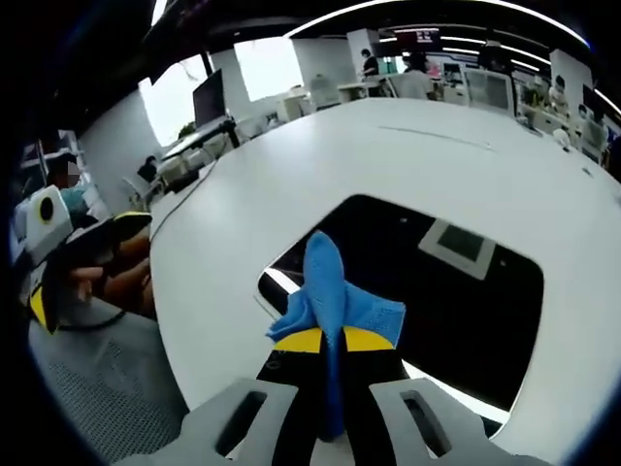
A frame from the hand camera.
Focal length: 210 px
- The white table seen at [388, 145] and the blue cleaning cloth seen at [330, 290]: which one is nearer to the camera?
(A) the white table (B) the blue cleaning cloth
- B
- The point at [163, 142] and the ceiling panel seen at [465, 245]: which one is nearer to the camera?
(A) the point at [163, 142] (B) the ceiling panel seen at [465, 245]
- B
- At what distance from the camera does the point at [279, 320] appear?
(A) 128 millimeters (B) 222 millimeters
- A
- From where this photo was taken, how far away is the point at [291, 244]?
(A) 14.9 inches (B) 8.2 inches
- B
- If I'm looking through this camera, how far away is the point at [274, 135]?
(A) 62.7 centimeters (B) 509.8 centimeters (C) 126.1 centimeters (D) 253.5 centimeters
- A
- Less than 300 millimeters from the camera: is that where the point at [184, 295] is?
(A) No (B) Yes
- B
